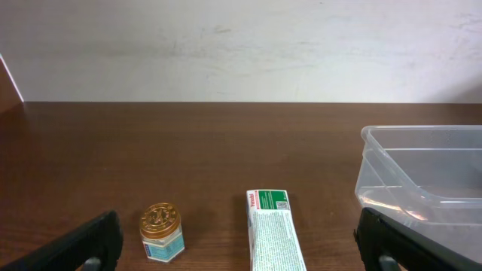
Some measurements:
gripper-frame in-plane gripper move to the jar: 0.08 m left, 0.11 m down
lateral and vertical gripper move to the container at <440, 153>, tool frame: 0.27 m right, 0.09 m down
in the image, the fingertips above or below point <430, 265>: above
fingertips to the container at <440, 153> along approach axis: 0.21 m
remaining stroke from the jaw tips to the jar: 0.10 m
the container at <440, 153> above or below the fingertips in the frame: above
